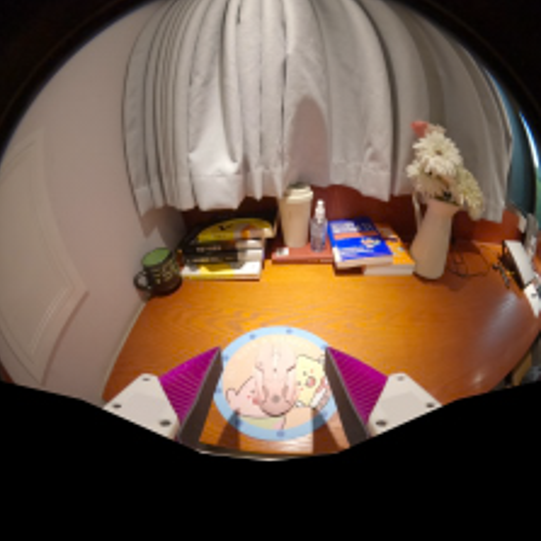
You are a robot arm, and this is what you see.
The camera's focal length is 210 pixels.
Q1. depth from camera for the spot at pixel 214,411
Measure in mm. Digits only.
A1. 272

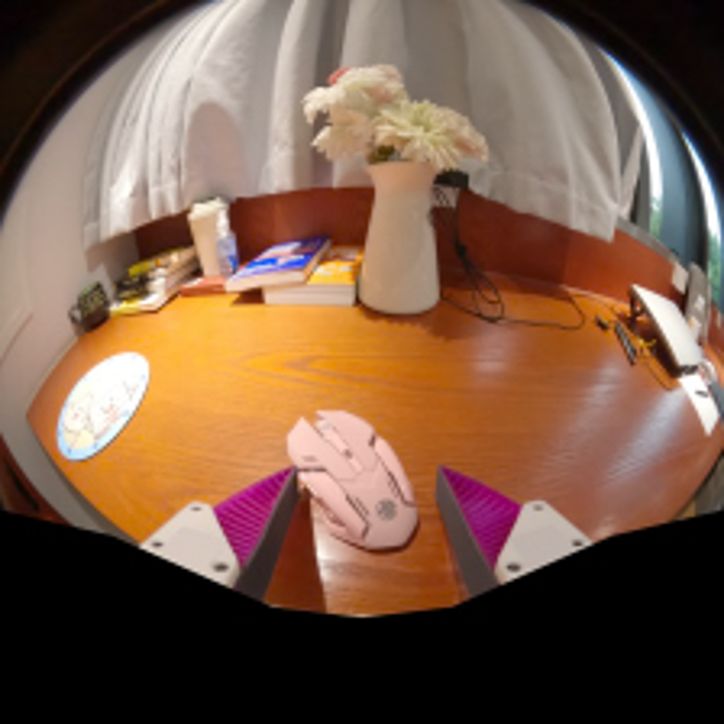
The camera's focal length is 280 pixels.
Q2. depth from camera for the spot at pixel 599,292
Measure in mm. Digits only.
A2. 531

